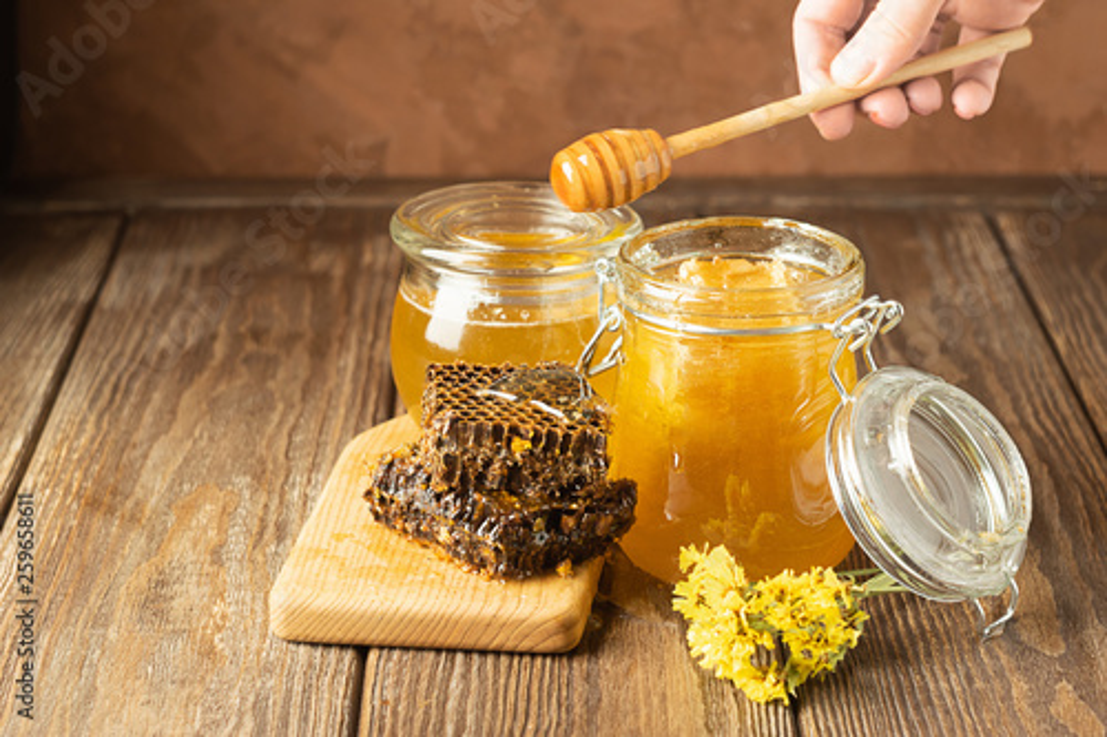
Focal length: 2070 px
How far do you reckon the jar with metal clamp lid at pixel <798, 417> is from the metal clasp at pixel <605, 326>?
0.074 m
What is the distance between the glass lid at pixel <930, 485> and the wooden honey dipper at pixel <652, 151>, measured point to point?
0.136 m
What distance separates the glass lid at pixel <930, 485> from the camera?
0.641 m
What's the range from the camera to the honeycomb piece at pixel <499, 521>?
0.625 m
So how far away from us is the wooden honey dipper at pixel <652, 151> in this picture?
0.653 m
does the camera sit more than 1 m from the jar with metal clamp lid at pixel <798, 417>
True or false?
false
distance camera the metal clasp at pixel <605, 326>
0.668 m
